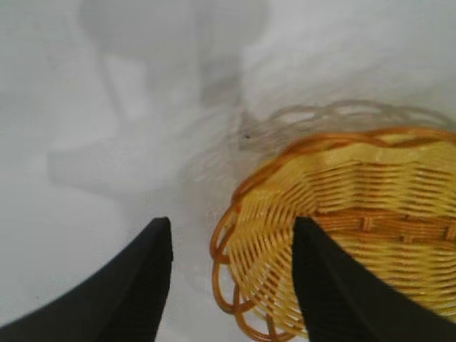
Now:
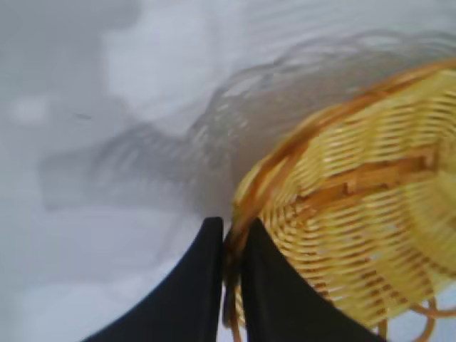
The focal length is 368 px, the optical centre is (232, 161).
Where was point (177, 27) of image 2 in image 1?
[299, 62]
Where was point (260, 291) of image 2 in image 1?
on the gripper
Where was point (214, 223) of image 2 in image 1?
on the gripper
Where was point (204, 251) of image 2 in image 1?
on the gripper
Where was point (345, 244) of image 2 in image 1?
out of view
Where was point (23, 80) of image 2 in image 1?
[202, 118]
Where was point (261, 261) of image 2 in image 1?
on the gripper
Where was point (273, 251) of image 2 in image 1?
on the gripper
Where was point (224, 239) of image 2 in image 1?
on the gripper
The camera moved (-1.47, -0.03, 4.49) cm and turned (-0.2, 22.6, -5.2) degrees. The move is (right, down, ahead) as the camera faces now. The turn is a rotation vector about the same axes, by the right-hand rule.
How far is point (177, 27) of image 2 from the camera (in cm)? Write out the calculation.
Same point in image 1: (299, 62)
Lens distortion: small
With the camera's turn undone = (299, 62) rotated by (0.2, -22.6, 5.2) degrees = (161, 60)
Parallax in y = 60 - 27 = 33 px
Pixels from centre = 60 - 161 = -101 px
Depth = (focal length * move down - pixels from centre * move ahead) / parallax = (368 * (-0.03) - (-101) * 4.49) / 33 = (-11.04 - (-453.49)) / 33 = 442.45 / 33 = 13.4 cm
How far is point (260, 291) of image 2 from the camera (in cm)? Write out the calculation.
Same point in image 1: it moves with the camera, so can't triangulate
Depth by eye ~ 7.9 cm
